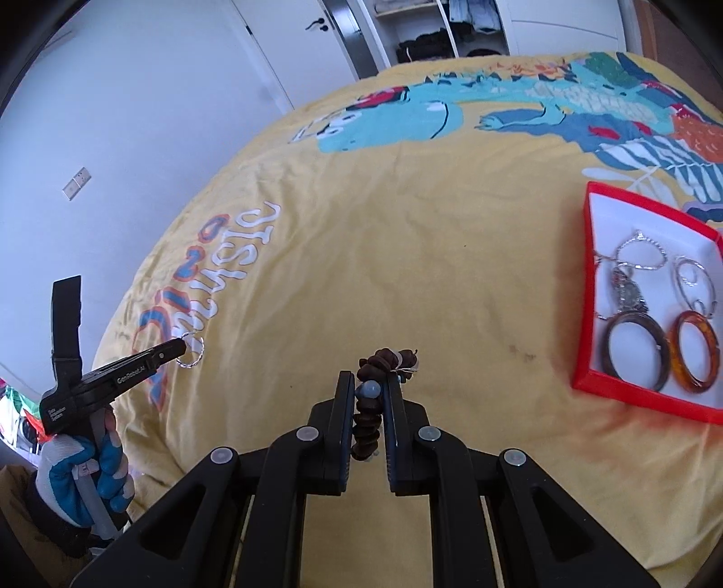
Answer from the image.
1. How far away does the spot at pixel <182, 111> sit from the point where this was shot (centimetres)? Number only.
112.5
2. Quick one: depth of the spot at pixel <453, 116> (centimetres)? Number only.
42.1
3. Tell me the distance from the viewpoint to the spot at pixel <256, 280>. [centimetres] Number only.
33.6
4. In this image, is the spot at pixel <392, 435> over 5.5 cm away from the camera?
yes
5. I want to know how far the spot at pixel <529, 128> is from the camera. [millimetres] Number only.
325
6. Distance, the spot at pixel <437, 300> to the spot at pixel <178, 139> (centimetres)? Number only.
184.2
